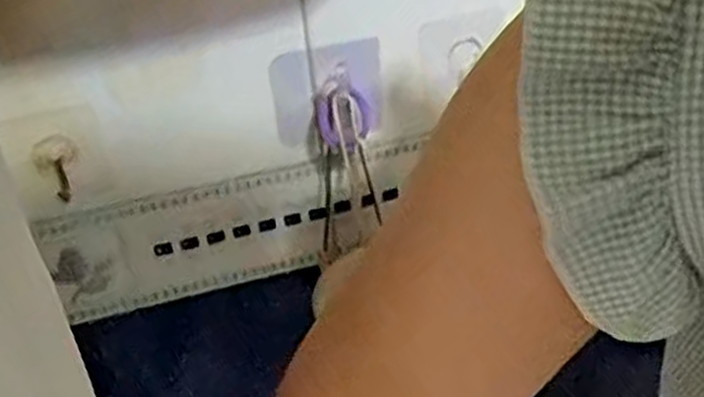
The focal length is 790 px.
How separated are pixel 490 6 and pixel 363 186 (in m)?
0.145

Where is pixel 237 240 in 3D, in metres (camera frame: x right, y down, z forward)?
(-0.077, 0.029, 0.534)

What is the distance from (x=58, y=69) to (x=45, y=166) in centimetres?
6.0

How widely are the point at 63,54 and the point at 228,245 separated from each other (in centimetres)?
16.4

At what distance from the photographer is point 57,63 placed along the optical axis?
1.451ft

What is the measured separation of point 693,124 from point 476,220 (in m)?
0.092

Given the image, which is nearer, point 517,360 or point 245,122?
point 517,360

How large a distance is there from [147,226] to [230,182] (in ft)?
0.197

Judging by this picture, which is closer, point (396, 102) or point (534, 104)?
point (534, 104)

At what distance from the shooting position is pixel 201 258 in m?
0.534

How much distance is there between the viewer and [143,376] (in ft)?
1.931

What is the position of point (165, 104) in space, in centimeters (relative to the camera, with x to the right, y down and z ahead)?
(-11.2, -5.6, 47.6)

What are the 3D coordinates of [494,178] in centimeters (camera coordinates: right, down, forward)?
(5.5, -0.8, 30.2)

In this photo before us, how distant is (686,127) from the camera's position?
0.245 meters

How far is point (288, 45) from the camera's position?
18.97 inches

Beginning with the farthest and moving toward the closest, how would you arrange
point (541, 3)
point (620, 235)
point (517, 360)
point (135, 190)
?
point (135, 190), point (517, 360), point (620, 235), point (541, 3)

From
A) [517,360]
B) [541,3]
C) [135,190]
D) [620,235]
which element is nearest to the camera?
[541,3]

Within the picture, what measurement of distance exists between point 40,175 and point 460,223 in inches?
10.84

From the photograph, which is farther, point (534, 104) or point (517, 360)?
point (517, 360)

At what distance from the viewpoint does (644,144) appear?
0.249 m

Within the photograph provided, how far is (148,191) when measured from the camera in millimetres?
498

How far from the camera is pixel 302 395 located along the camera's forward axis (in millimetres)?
368

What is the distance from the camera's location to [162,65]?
0.465m
